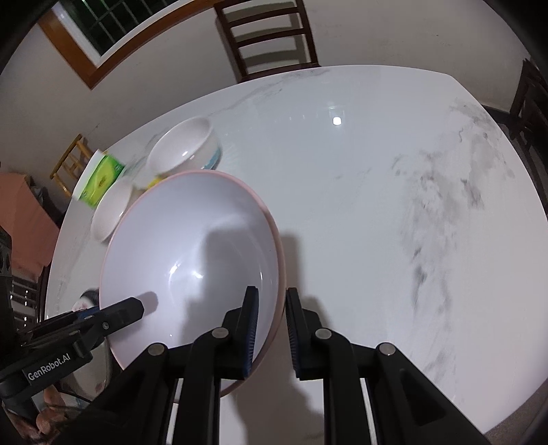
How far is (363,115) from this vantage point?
26.4 centimetres

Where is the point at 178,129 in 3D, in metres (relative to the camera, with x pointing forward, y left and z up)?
(0.285, 0.148, 0.173)

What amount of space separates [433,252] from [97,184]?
626 mm

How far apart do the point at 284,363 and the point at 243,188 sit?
0.517ft

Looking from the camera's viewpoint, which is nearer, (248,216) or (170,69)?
(248,216)

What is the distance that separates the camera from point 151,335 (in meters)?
0.145

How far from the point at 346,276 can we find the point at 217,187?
13.9 cm

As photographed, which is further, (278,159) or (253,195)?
(278,159)

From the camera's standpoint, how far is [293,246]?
216 millimetres

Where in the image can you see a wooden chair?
[271,34]

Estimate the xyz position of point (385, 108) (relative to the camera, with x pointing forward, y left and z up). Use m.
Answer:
(0.260, -0.188, 0.210)

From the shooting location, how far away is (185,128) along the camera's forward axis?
0.939 ft

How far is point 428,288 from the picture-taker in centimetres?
15.8

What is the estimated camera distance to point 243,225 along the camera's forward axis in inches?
6.29

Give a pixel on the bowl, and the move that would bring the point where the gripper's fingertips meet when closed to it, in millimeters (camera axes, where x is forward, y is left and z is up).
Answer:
(192, 260), offset (54, 73, 15)

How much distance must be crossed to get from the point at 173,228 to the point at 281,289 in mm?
115

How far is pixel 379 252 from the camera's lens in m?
0.187

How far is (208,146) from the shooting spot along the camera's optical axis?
24.7 cm

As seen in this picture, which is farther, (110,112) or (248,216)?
(110,112)
